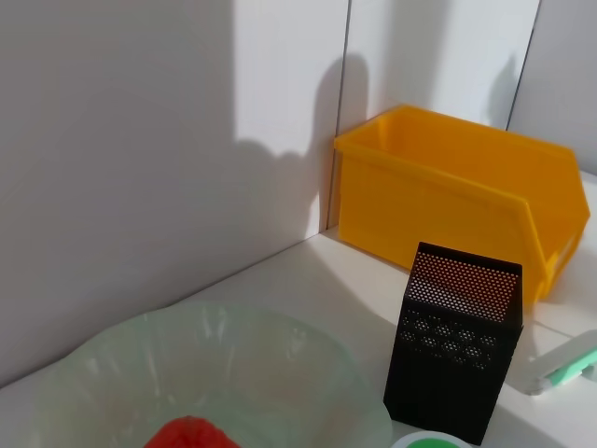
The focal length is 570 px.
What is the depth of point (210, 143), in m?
0.449
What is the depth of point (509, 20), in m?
0.740
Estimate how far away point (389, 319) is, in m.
0.504
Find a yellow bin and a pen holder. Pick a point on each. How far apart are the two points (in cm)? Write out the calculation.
Yellow bin: at (432, 177), depth ≈ 48.9 cm
Pen holder: at (459, 330), depth ≈ 35.6 cm
Gap in the image plane ≈ 10.8 cm
Depth gap = 48.9 - 35.6 = 13.3 cm
Distance = √(gap in the image plane² + depth gap²) = √(10.8² + 13.3²) = 17.1 cm
